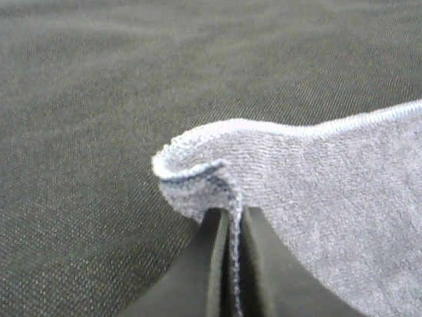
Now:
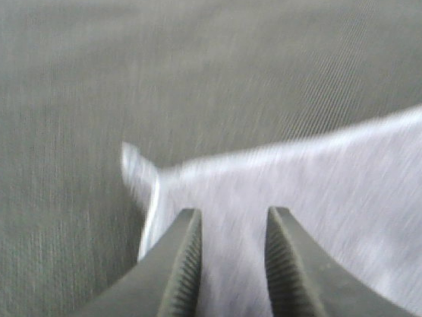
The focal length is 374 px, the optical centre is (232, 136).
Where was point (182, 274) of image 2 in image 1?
on the gripper
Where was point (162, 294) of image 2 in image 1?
on the gripper
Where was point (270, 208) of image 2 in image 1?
moved
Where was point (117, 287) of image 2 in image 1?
on the gripper
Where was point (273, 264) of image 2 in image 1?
on the gripper
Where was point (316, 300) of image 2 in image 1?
on the gripper
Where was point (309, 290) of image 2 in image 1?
on the gripper
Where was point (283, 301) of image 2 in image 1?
on the gripper
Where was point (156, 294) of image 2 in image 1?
on the gripper
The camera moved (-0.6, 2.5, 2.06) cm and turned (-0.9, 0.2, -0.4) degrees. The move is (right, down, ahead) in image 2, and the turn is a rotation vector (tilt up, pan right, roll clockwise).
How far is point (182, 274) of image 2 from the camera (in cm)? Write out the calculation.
Same point in image 1: it moves with the camera, so can't triangulate
Depth by eye ~ 8.3 cm
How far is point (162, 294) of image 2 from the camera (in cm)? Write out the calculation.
Same point in image 1: it moves with the camera, so can't triangulate
Depth by eye ~ 7.1 cm
